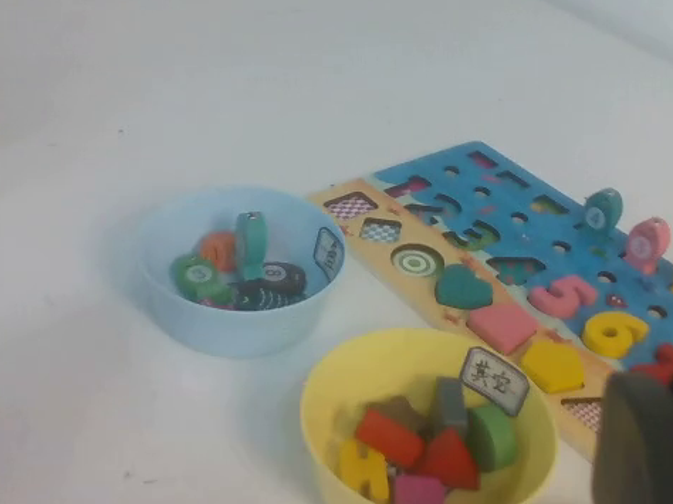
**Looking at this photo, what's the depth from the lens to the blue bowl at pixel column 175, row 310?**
~0.464 m.

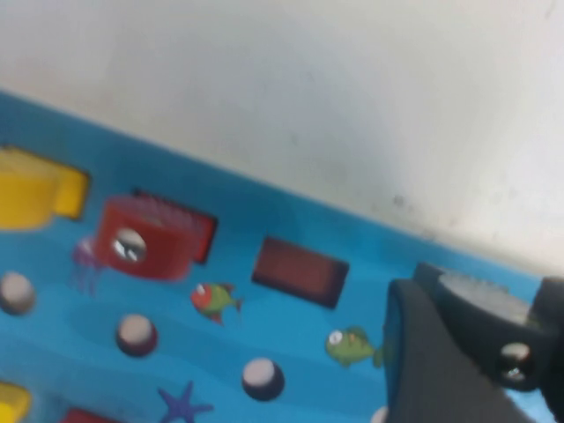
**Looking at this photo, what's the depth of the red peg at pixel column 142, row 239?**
~0.117 m.

